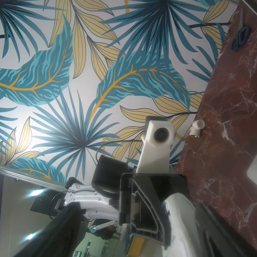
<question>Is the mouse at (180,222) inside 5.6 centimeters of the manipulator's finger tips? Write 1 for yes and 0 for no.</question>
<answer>1</answer>
